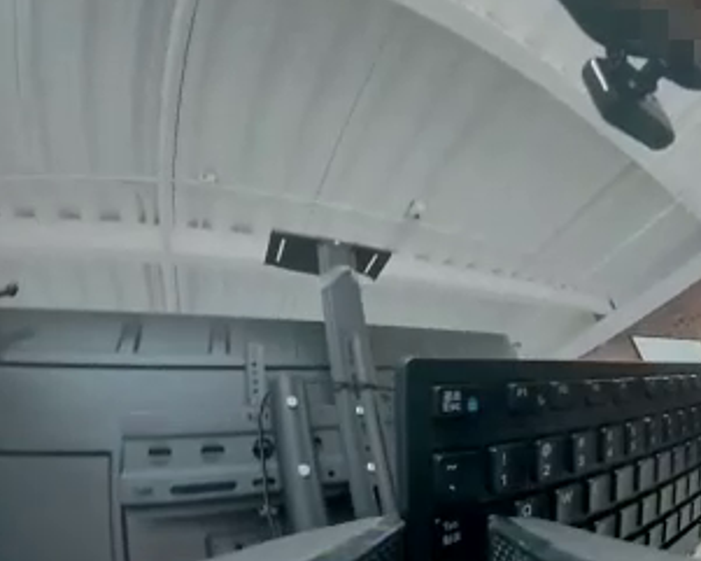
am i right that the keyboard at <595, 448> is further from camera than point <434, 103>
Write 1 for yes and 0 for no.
0
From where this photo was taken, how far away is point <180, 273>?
Around 227.9 cm.
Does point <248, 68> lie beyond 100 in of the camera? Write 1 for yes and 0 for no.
0
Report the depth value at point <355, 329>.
I'd estimate 59.5 cm.
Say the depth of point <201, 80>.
That's 143.8 cm.
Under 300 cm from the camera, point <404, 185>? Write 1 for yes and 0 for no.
1
